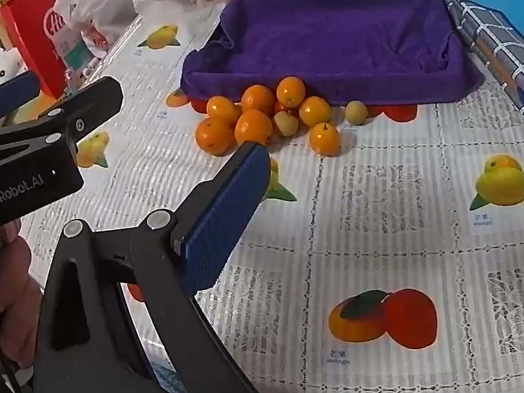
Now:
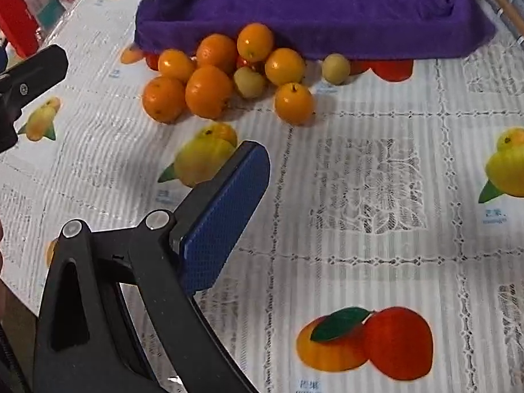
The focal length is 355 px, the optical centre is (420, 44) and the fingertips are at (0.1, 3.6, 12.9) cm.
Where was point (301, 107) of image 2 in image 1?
[330, 142]
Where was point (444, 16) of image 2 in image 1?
[441, 69]
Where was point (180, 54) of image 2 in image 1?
[225, 100]
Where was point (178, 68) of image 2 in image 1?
[225, 111]
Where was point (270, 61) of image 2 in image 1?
[303, 106]
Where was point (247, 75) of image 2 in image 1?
[285, 118]
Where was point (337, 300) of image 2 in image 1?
[362, 285]
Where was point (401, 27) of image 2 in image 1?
[406, 78]
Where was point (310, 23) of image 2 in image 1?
[333, 76]
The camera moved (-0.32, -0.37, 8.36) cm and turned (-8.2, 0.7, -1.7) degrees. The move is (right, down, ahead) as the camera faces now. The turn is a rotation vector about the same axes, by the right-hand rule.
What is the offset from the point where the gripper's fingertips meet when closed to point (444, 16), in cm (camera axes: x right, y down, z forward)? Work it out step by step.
In image 1: (441, 69)
Lens distortion: small
Corrected for the turn = (441, 69) rotated by (8.2, -0.7, 1.7) degrees = (437, 19)
Parallax in x = 437 − 444 = -7 px, too small to triangulate
Depth ≈ 36.3 cm
Right of the camera = (x − centre x) × depth ÷ focal length = (444 − 420) × 36.3 ÷ 355 = 2.5 cm
Down from the camera = (y − centre y) × depth ÷ focal length = (16 − 44) × 36.3 ÷ 355 = -2.9 cm
From the fingertips = (right, down, depth) − fingertips = (2.5, -2.9, 36.3) − (0.1, 3.6, 12.9) = (2.4, -6.5, 23.4) cm
If I closed now, would that point be between the fingertips? no
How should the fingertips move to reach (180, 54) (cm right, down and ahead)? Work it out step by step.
In image 1: (225, 100)
Lens distortion: too large to triangulate
Depth ≈ 27.1 cm
Right of the camera ≈ -22.0 cm
Down from the camera ≈ 1.0 cm
From the fingertips = (right, down, depth) − fingertips = (-22.0, 1.0, 27.1) − (0.1, 3.6, 12.9) = (-22.1, -2.6, 14.2) cm
If I closed now, would that point be between the fingertips? no
